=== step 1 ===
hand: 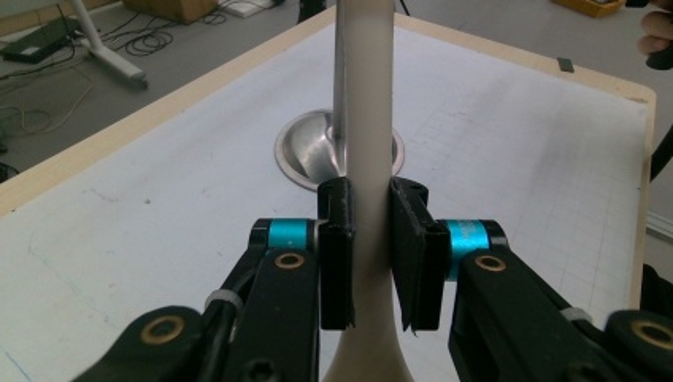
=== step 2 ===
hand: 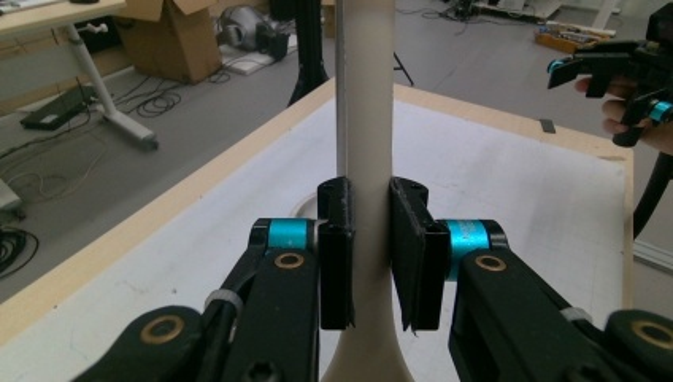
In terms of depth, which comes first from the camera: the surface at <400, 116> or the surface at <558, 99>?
surface at <400, 116>

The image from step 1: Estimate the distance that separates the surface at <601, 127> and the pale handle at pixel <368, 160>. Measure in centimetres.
49.9

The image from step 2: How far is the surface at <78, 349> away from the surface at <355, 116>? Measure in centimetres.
39.0

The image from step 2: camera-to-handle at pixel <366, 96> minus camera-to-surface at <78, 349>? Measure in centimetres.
-23.8

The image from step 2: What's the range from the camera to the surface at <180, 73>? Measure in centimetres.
212.9

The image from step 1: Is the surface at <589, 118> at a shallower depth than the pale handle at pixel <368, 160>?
Nope

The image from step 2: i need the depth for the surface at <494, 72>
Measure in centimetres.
226.2

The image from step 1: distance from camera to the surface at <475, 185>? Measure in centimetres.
36.9

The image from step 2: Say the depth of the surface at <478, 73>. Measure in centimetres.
225.1

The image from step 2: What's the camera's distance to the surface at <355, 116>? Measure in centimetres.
9.2

